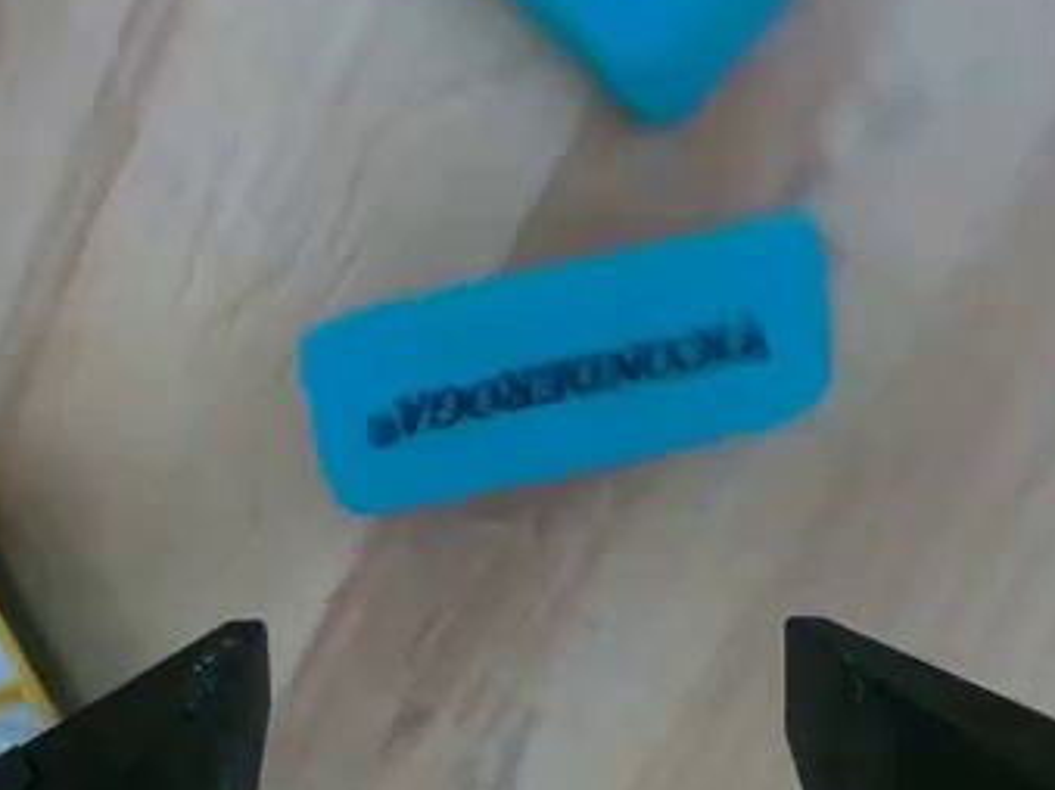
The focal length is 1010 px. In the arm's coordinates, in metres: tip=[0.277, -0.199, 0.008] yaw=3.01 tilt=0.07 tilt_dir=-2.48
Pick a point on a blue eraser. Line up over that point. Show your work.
Blue eraser: pixel (567, 362)
Going straight down, the gripper lands at: (496, 572)
Gap right in the image ≈ 0.006 m
Gap up in the image ≈ 0.030 m
Image right, in the arm's axes = (cos(yaw), sin(yaw)) = (cos(3.01), sin(3.01)) = (-0.991, 0.131)
Image up, in the arm's axes = (-sin(yaw), cos(yaw)) = (-0.131, -0.991)
Move = gap right * image right + gap up * image up = 0.006 * (-0.991, 0.131) + 0.030 * (-0.131, -0.991) = (-0.010, -0.029) m
Goal = tip + move = (0.277, -0.199) + (-0.010, -0.029) = (0.267, -0.228) m
Length of the move = sqrt((-0.010)^2 + (-0.029)^2) = 0.031 m
Lined up already (within 0.02 m)? 0.031 >= 0.02, so no
